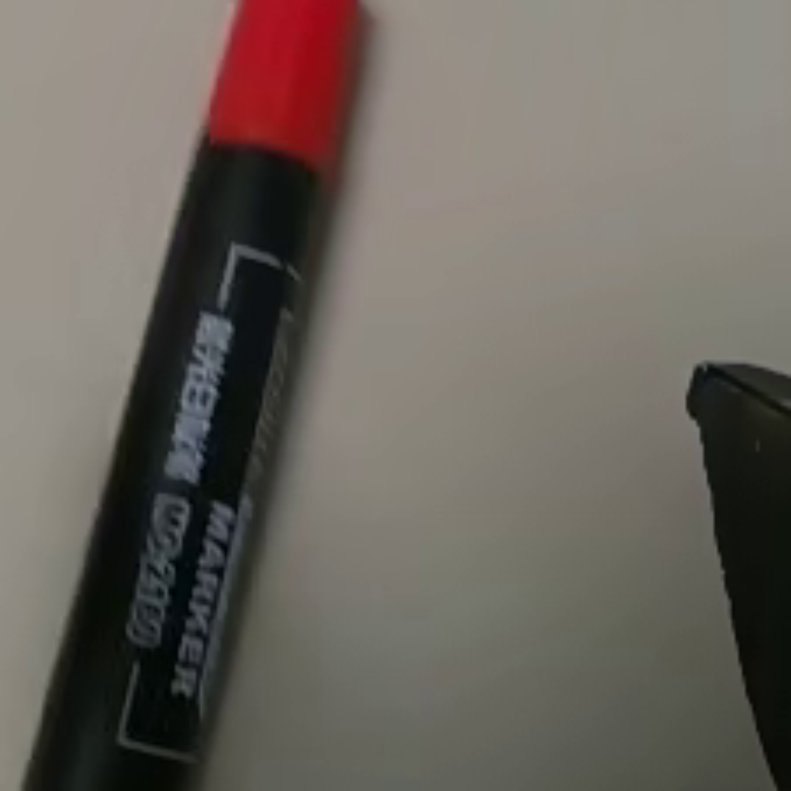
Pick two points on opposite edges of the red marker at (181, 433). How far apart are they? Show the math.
Real size ≈ 1.8 cm
Endpoints: (123, 418), (269, 456)
Apparent size = √((269 − 123)² + (456 − 418)²) = 151 px
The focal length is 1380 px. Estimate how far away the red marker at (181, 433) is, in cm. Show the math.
Distance = focal length × real size ÷ apparent size = 1380 × 1.8 ÷ 151 = 16.5 cm
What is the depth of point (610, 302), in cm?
17.7
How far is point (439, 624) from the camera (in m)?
0.167
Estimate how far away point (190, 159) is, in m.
0.188
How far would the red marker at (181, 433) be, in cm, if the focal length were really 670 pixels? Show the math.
Distance = focal length × real size ÷ apparent size = 670 × 1.8 ÷ 151 = 8.0 cm
